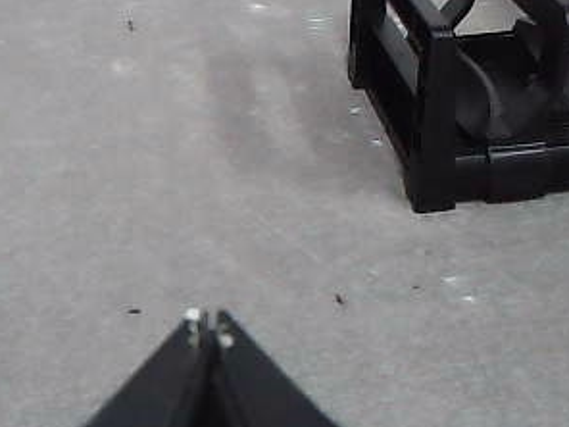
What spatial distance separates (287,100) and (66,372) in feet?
0.64

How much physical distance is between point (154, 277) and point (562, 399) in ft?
0.47

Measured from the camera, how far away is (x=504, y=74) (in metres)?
0.42

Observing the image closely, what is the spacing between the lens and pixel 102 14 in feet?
1.70

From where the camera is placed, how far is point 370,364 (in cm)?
29.0

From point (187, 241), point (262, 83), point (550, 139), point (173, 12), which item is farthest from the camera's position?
point (173, 12)

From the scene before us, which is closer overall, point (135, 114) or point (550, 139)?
point (550, 139)

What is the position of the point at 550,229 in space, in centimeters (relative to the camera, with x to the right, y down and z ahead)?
(10.2, 0.6, 34.9)

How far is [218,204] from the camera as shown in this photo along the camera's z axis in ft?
1.18

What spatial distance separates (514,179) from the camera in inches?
14.10

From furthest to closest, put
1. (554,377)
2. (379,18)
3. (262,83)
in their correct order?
(262,83)
(379,18)
(554,377)

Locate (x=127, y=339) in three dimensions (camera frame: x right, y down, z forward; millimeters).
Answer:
(-53, 43, 297)

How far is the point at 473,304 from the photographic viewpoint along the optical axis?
12.34 inches

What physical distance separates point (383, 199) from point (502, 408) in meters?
0.11

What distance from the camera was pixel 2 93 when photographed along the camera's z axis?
43.9cm

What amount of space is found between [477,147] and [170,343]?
10.32 inches

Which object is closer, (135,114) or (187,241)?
(187,241)

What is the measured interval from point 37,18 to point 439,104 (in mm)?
287

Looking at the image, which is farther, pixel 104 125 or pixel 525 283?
pixel 104 125

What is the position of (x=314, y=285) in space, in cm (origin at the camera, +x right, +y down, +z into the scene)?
(1.1, 2.6, 32.1)

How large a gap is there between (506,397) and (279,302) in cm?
8.1

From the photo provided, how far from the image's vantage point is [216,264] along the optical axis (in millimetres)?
330

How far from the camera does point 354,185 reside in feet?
1.22
